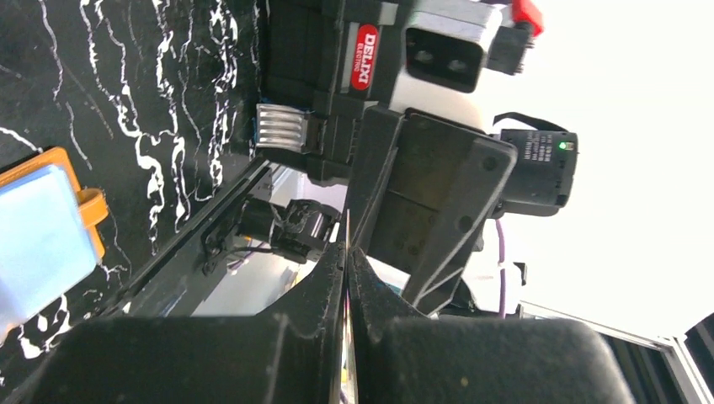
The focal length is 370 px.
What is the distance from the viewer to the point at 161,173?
358mm

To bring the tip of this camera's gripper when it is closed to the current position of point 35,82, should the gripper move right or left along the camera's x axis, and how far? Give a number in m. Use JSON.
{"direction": "left", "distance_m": 0.190}

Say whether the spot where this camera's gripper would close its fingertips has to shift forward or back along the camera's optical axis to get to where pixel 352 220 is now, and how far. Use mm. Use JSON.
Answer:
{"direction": "forward", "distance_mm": 50}

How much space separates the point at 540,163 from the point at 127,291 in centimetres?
38.7

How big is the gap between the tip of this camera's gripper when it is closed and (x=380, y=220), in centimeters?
8.6

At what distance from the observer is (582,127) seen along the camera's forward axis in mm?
618

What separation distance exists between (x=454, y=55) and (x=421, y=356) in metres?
0.175

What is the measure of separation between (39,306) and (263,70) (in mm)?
377

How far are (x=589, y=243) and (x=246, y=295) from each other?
0.702 meters

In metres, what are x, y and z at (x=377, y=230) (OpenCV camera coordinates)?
(0.018, 0.016, 0.236)

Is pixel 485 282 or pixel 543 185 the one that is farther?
pixel 485 282

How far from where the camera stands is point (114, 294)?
0.341 m

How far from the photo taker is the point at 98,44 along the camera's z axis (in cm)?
25.3

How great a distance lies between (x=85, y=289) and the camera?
303 millimetres

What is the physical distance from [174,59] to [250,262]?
41.0 cm

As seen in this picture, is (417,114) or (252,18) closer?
(417,114)

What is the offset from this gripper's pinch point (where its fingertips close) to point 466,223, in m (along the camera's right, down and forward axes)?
(0.062, -0.008, 0.039)

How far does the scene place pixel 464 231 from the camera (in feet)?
0.617

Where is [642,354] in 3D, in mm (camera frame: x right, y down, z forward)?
(690, 352, 848)

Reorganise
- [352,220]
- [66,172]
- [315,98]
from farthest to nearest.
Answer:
[315,98]
[66,172]
[352,220]

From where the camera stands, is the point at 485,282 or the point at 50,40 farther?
the point at 485,282

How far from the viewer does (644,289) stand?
2.551 ft

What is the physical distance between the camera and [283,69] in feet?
1.653

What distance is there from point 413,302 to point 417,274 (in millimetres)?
14

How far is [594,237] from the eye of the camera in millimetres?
735

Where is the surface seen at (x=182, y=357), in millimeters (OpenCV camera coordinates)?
(-14, 13, 31)

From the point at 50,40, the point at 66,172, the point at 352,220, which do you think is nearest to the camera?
the point at 352,220
